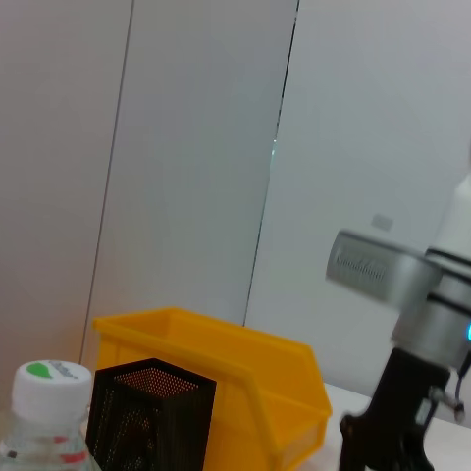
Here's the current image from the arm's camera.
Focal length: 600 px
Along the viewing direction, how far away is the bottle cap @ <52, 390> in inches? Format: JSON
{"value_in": 9.8}

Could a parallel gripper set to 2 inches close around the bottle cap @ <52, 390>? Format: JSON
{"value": true}

